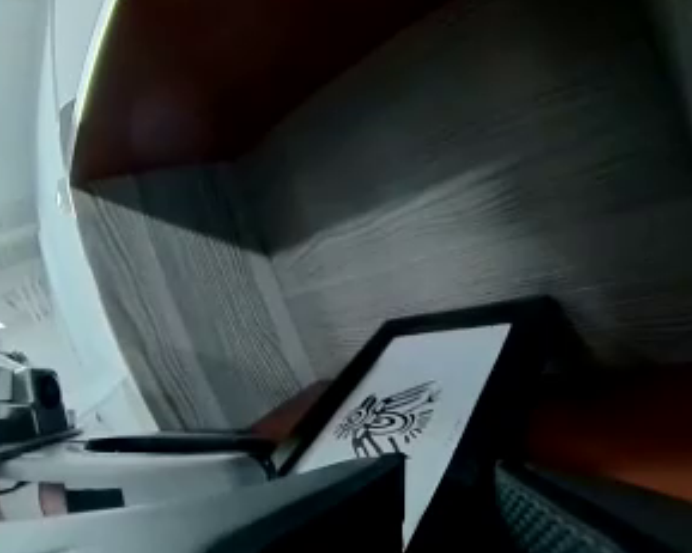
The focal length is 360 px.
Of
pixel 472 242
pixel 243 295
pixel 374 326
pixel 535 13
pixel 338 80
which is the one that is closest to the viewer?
pixel 535 13

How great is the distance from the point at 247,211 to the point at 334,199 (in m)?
0.10

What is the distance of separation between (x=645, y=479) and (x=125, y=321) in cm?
28.6

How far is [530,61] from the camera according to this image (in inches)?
5.19

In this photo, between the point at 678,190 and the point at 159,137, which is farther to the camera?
the point at 159,137

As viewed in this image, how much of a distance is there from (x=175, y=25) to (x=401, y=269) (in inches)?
6.48

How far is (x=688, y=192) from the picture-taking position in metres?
0.10

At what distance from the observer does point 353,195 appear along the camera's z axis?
0.23 m

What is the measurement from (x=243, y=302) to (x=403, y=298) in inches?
5.33

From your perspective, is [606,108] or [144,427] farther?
[144,427]

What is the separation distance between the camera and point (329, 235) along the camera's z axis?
0.829 ft

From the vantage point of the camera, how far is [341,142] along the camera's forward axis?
0.729ft

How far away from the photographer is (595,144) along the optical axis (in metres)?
0.12

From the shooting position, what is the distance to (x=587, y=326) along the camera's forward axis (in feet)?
0.47

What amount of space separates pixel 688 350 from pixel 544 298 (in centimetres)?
7.3

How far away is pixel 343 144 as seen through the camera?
22.1cm

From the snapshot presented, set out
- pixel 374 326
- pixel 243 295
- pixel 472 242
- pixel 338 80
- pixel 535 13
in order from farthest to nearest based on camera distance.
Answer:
pixel 243 295 → pixel 374 326 → pixel 338 80 → pixel 472 242 → pixel 535 13

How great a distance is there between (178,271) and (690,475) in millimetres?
303

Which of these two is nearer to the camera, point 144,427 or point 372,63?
point 372,63

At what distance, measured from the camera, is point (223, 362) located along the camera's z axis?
27.2 centimetres

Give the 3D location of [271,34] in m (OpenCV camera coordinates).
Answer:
(-0.040, -0.110, 0.156)

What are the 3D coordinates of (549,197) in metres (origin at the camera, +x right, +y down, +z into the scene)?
(0.090, -0.037, 0.143)

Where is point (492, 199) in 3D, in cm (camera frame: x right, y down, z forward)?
(6.9, -3.8, 16.4)
